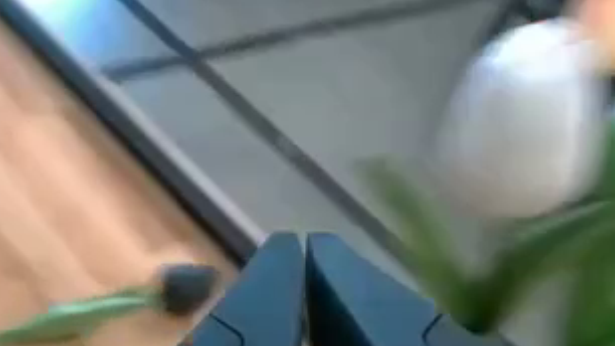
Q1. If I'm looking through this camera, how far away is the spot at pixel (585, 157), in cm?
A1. 17 cm.

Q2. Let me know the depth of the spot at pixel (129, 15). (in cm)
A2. 222 cm.

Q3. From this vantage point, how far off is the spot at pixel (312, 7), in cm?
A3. 272 cm.

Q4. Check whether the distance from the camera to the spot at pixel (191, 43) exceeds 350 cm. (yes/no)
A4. No.

